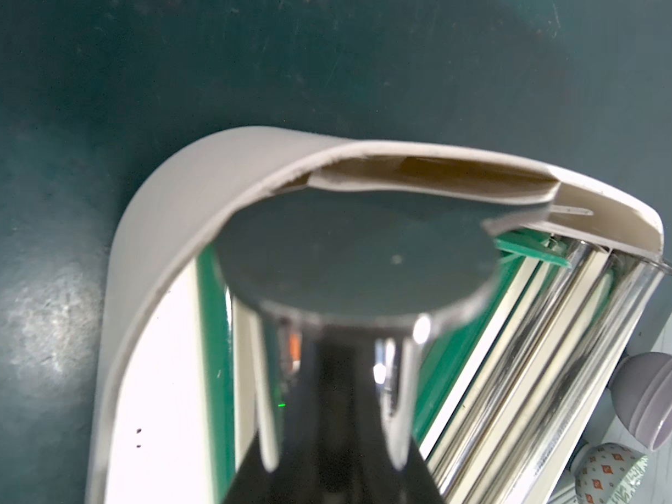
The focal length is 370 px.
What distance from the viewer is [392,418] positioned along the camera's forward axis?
66mm

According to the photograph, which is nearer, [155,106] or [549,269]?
[155,106]

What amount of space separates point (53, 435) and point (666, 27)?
1.328 feet

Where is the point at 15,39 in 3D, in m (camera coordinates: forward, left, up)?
(0.091, 0.085, 0.053)

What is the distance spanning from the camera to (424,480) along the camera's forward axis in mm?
72

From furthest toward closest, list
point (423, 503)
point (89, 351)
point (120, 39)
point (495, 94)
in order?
point (495, 94) → point (89, 351) → point (120, 39) → point (423, 503)

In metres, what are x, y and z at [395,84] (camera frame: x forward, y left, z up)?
(0.154, -0.026, 0.068)

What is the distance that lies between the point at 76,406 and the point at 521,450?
0.21m

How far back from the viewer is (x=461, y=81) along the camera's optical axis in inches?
6.75

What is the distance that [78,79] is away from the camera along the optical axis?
10.2 centimetres

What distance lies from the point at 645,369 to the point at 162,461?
54.3 centimetres

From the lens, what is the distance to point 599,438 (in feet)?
1.90

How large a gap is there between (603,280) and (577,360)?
4.0 cm

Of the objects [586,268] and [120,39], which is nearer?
[120,39]

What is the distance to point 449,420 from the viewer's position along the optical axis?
229 millimetres

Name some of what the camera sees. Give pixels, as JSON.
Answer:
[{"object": "blade", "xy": [351, 248]}]

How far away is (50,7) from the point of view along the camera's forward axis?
92 mm

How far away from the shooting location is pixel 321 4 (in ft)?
0.41
